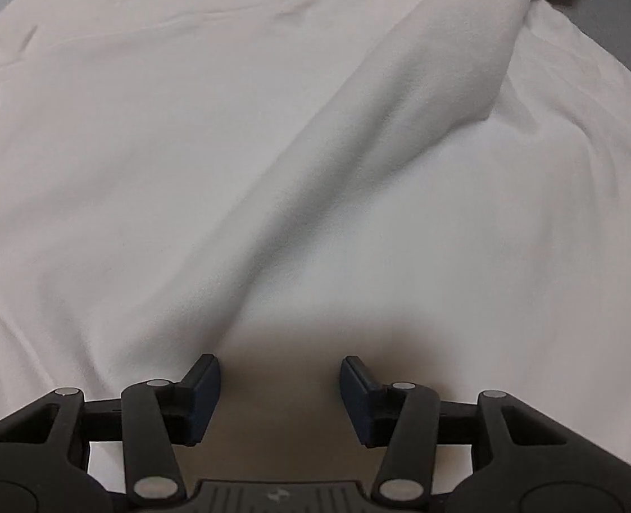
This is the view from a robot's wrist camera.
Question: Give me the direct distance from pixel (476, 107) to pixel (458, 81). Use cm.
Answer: Roughly 1.7 centimeters in a straight line.

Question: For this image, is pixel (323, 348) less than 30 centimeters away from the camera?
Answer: yes

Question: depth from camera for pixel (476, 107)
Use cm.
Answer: Somewhere near 19.1 centimeters.

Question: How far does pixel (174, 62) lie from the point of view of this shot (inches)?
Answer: Somewhere near 7.8 inches.

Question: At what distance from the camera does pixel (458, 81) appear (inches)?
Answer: The depth is 7.2 inches.

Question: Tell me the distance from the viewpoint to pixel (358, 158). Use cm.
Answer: Estimated at 17.3 centimeters.

